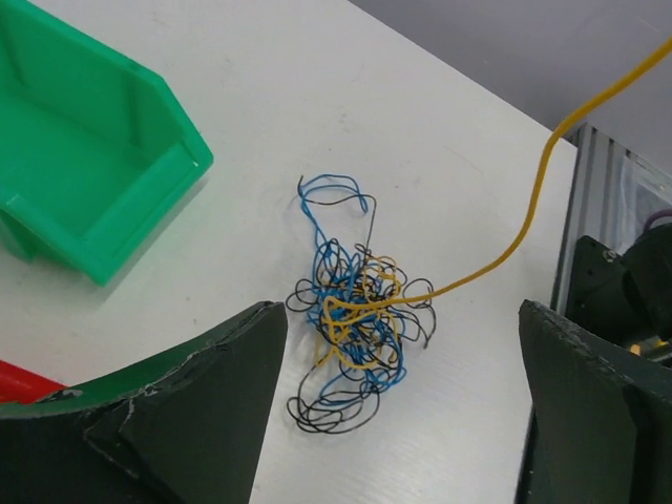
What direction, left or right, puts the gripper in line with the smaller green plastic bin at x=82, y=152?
Left.
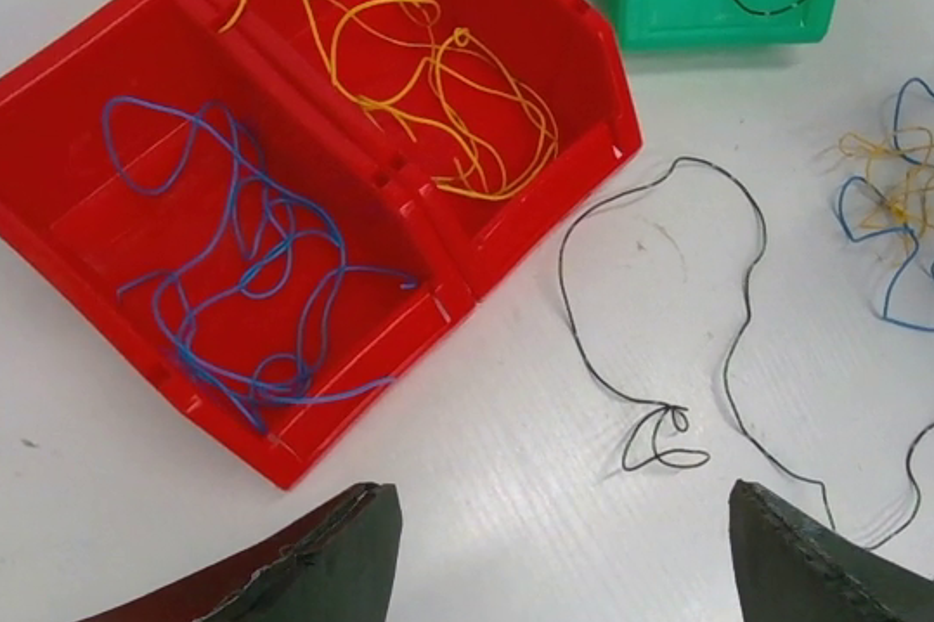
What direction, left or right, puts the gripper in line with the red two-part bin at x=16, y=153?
Left.
